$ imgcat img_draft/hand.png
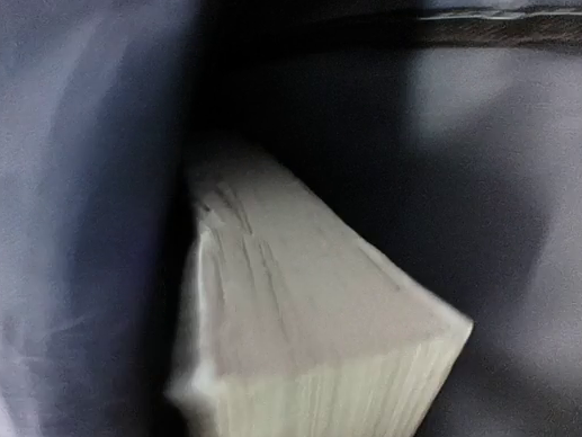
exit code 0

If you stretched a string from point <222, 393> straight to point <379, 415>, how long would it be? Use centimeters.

2.7

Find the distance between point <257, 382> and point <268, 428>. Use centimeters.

0.9

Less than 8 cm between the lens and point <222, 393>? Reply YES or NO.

YES

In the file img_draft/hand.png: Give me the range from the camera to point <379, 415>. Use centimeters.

5.5

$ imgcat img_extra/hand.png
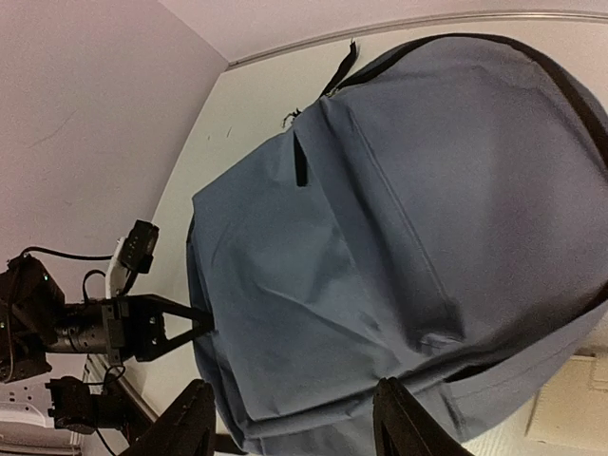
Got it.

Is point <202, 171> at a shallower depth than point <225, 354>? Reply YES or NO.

NO

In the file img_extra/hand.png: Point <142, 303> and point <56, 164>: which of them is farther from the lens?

point <56, 164>

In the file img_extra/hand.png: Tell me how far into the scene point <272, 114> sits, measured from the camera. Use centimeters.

53.5

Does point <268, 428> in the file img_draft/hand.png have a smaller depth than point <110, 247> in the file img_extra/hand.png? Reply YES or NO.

YES

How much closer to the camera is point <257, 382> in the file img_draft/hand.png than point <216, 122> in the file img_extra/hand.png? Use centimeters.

59.6

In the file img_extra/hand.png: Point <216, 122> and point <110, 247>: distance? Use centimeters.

34.4

